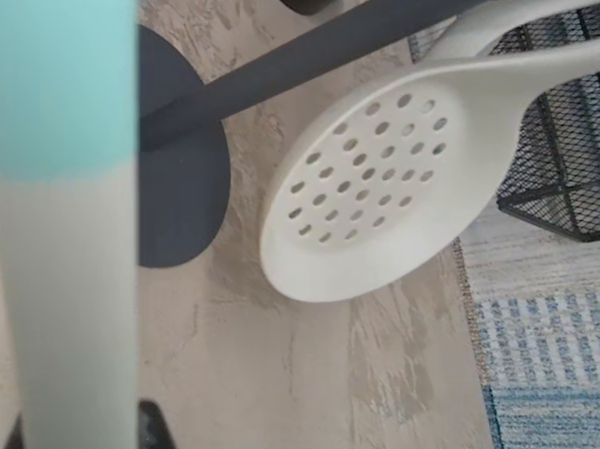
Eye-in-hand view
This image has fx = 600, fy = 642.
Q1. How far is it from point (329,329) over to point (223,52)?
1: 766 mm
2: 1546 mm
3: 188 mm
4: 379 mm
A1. 3

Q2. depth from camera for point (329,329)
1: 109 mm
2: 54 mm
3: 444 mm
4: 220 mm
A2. 3

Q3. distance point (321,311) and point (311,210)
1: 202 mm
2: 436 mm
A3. 1

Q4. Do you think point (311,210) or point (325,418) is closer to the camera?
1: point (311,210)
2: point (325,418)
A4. 1

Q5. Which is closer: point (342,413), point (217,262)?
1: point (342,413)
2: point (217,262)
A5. 2

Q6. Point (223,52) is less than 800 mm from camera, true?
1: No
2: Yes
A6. 2

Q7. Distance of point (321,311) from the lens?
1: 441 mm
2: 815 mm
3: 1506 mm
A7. 1

